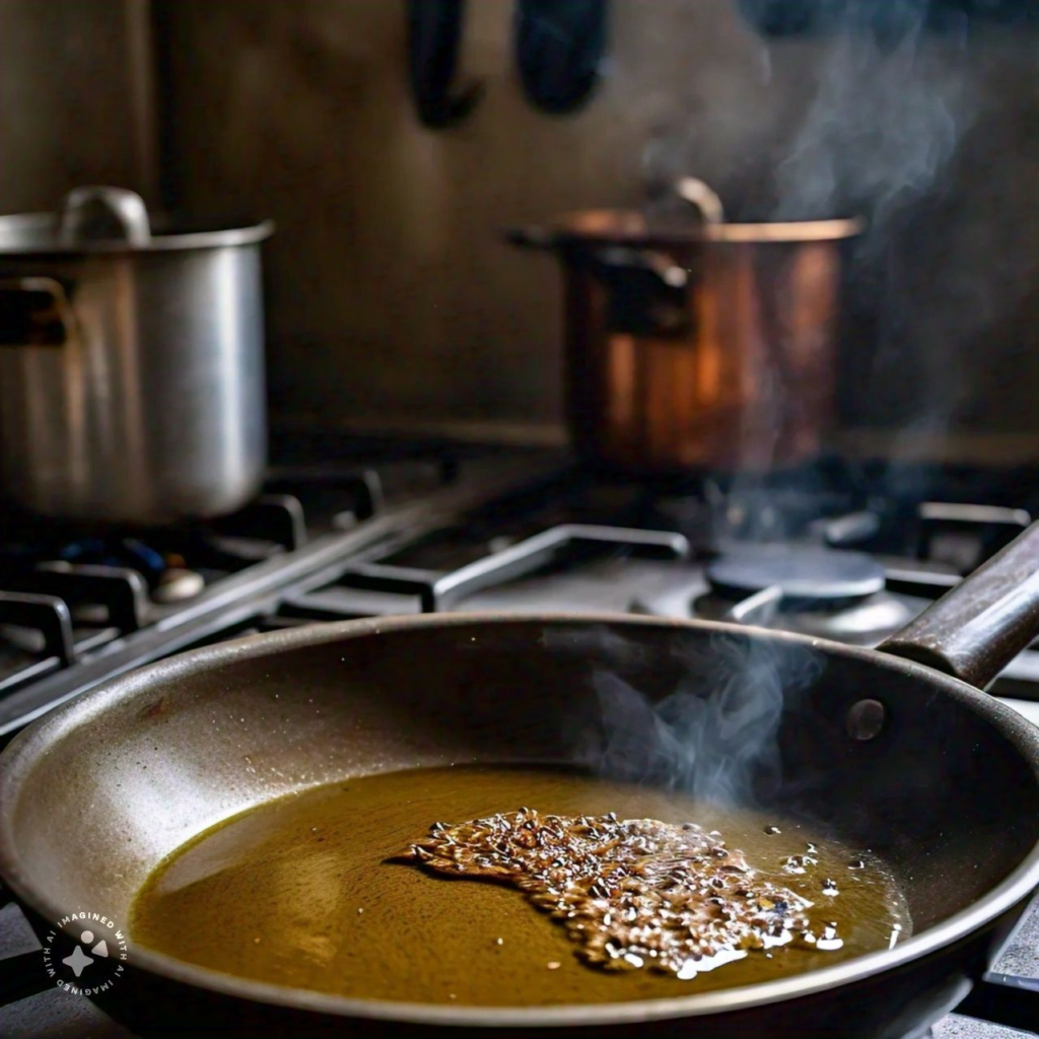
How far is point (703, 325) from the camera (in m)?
1.168
